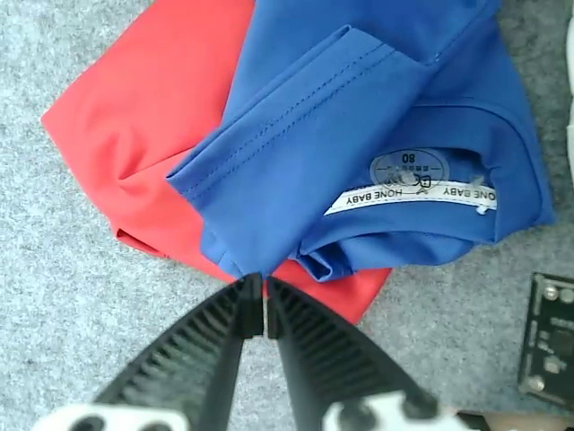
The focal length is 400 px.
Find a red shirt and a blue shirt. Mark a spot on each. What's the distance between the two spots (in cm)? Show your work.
Red shirt: pixel (135, 135), depth ≈ 20.8 cm
Blue shirt: pixel (359, 135), depth ≈ 17.9 cm
Difference in the image plane ≈ 10.9 cm
Depth difference = 20.8 - 17.9 = 2.9 cm
Straight-line distance = √(difference in the image plane² + depth difference²) = √(10.9² + 2.9²) = 11.3 cm
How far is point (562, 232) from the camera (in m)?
0.201
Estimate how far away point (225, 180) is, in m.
0.183
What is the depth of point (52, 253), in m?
0.267
